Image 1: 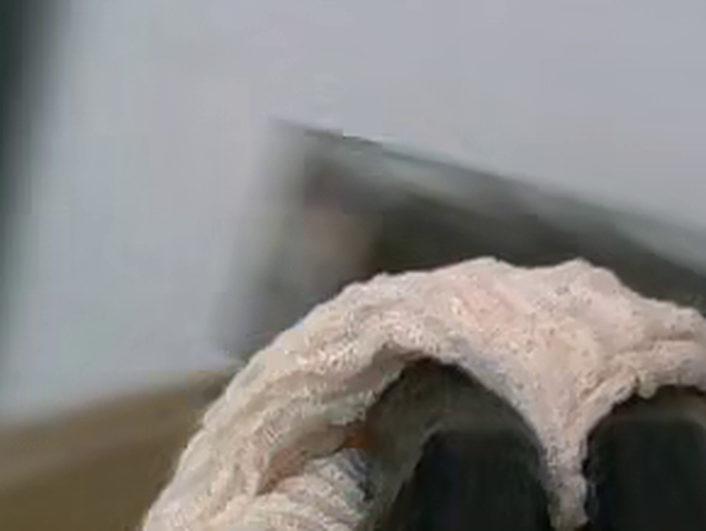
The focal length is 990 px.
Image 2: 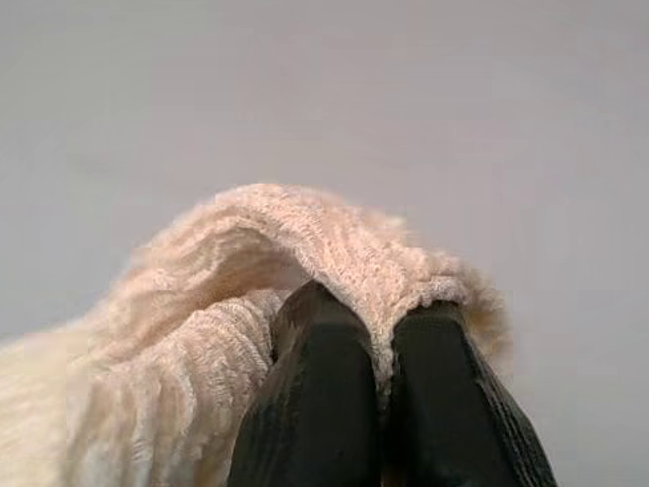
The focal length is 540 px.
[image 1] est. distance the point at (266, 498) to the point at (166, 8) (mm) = 808
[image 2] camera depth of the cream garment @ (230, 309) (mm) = 93
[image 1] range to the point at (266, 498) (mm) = 92
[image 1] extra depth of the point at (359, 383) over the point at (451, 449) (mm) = 24
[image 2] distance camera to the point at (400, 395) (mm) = 68
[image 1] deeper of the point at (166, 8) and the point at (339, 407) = point at (166, 8)
